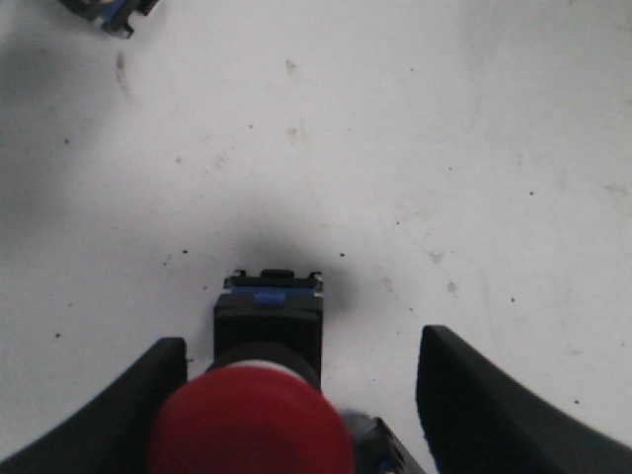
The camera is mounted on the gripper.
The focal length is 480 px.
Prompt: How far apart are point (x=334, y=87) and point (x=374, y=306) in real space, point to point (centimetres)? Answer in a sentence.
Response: Between point (x=334, y=87) and point (x=374, y=306), the distance is 7.7 cm.

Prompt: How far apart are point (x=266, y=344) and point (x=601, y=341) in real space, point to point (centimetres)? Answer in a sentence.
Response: Between point (x=266, y=344) and point (x=601, y=341), the distance is 12.6 cm.

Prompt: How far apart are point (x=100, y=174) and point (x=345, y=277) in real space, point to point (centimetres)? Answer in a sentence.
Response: Between point (x=100, y=174) and point (x=345, y=277), the distance is 9.1 cm.

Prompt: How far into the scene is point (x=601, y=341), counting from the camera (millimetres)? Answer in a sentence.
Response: From the lens, point (x=601, y=341) is about 172 mm away.

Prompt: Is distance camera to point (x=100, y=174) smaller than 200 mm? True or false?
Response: True

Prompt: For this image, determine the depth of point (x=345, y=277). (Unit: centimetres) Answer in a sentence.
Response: Point (x=345, y=277) has a depth from the camera of 17.0 cm.

